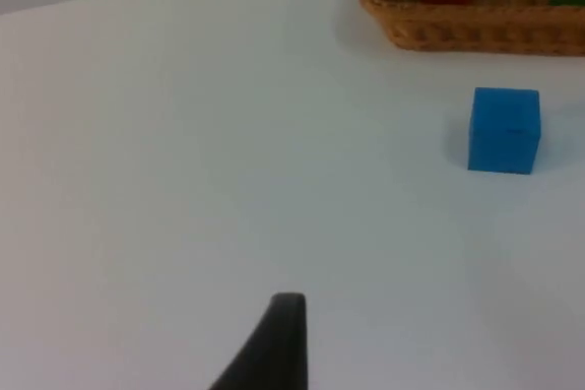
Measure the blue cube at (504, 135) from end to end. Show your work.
Real span ≈ 6.6 cm
Edge pixels: (502, 172), (508, 89)
Span in pixels = √((508 − 502)² + (172 − 89)²) = 83 px
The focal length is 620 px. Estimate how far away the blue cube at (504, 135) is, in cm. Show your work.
Depth = focal length × real span ÷ span in pixels = 620 × 6.6 ÷ 83 = 49.3 cm
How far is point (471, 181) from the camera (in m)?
0.50
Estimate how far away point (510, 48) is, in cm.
58.4
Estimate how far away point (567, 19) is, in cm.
53.0
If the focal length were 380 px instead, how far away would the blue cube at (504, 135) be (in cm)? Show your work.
Depth = focal length × real span ÷ span in pixels = 380 × 6.6 ÷ 83 = 30.2 cm
